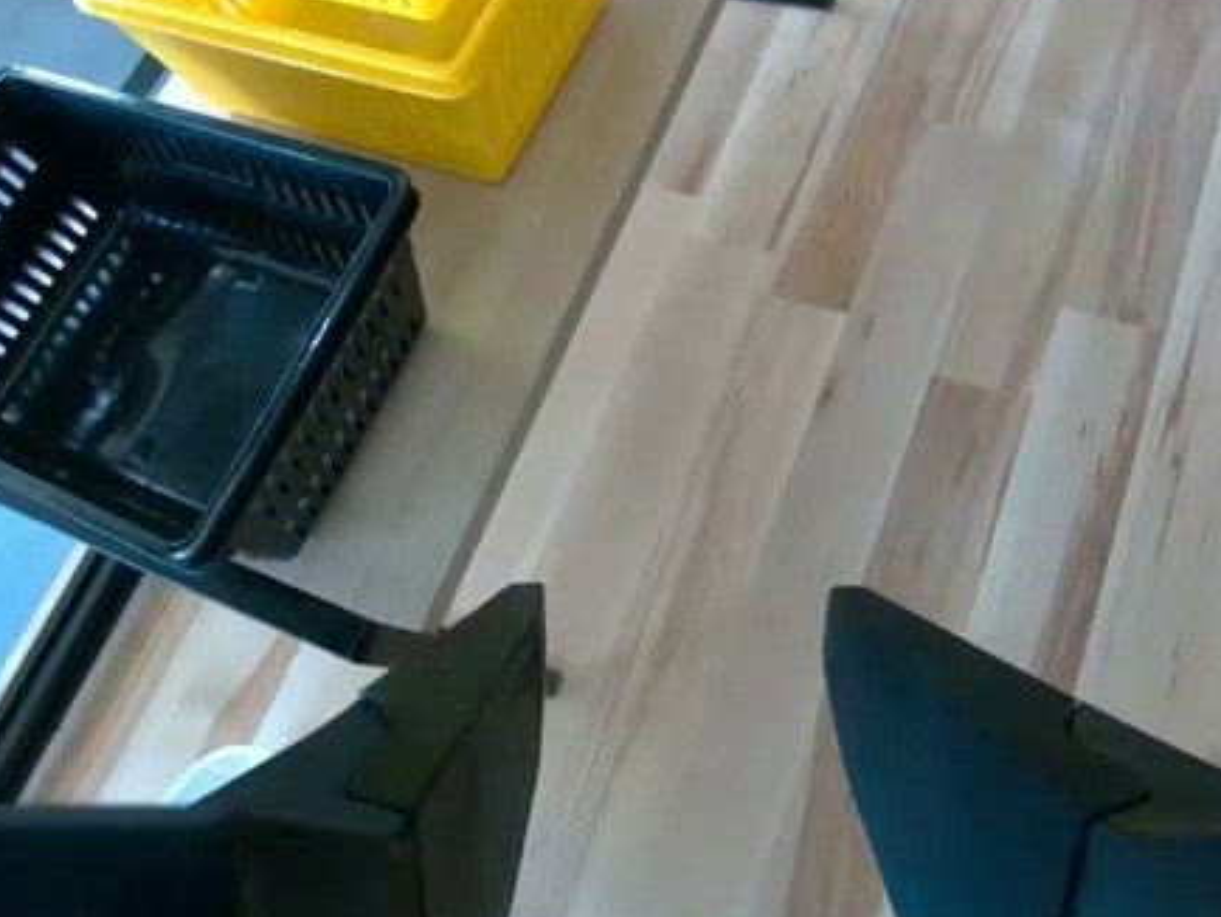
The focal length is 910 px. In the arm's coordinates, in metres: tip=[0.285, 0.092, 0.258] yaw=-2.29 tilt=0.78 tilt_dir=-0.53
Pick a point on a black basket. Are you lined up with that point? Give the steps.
Black basket: at (108, 313)
Spot straight below the gripper: (780, 798)
Gap right in the image ≈ -0.217 m
Gap up in the image ≈ 0.154 m
Image right, in the arm's axes = (cos(yaw), sin(yaw)) = (cos(-2.29), sin(-2.29)) = (-0.659, -0.752)
Image up, in the arm's axes = (-sin(yaw), cos(yaw)) = (0.752, -0.659)
Move = gap right · image right + gap up · image up = -0.217 · (-0.659, -0.752) + 0.154 · (0.752, -0.659) = (0.259, 0.062) m
Goal = tip + move = (0.285, 0.092) + (0.259, 0.062) = (0.544, 0.154) m
Length of the move = √(0.259² + 0.062²) = 0.266 m
Lined up (within 0.02 m)? 0.266 ≥ 0.02, so no
